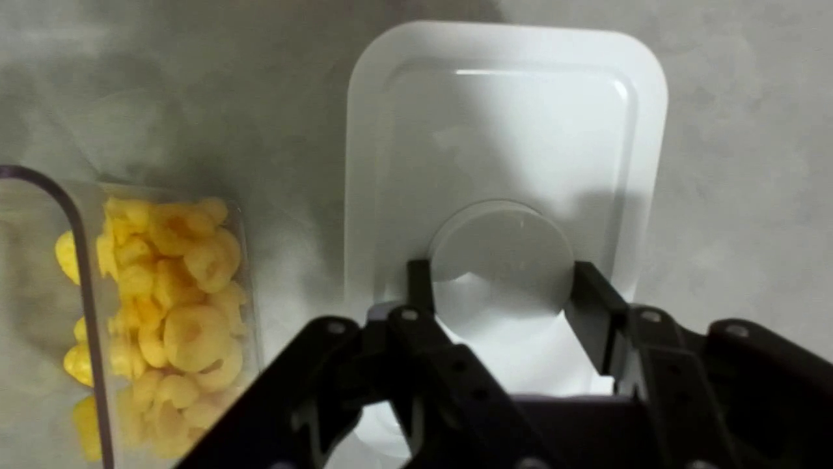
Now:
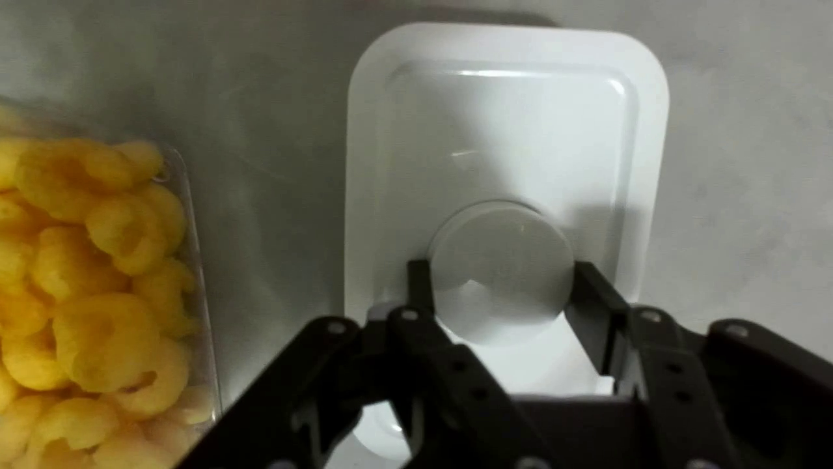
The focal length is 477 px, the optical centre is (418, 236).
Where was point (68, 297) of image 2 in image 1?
[170, 307]
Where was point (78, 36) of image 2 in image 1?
[169, 120]
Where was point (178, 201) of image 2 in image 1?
[237, 239]
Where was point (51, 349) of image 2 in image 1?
[161, 340]
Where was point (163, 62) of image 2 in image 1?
[228, 139]
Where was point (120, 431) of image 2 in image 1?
[199, 399]
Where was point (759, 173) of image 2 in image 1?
[654, 229]
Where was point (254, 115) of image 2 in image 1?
[291, 178]
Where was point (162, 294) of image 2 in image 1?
[228, 306]
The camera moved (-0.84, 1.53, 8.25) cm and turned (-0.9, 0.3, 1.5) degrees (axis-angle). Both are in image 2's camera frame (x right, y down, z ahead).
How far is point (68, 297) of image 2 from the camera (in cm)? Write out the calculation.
In image 1: (170, 307)
Lens distortion: small
With the camera's turn undone = (170, 307) rotated by (0.9, -0.3, -1.5) degrees = (169, 306)
Disparity in x = 169 − 68 = 101 px
Pixels from centre = 169 − 418 = -249 px
Depth = (focal length × move right − pixels from centre × move ahead) ÷ disparity = (477 × (-0.84) − (-249) × 8.25) ÷ 101 = (-400.68 − (-2054.25)) ÷ 101 = 1653.57 ÷ 101 = 16.4 cm
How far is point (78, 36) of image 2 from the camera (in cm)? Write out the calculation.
In image 1: (169, 120)
Lens distortion: small
With the camera's turn undone = (169, 120) rotated by (0.9, -0.3, -1.5) degrees = (162, 118)
Disparity in x = 162 − 78 = 84 px
Pixels from centre = 162 − 418 = -256 px
Depth = (focal length × move right − pixels from centre × move ahead) ÷ disparity = (477 × (-0.84) − (-256) × 8.25) ÷ 84 = (-400.68 − (-2112)) ÷ 84 = 1711.32 ÷ 84 = 20.4 cm
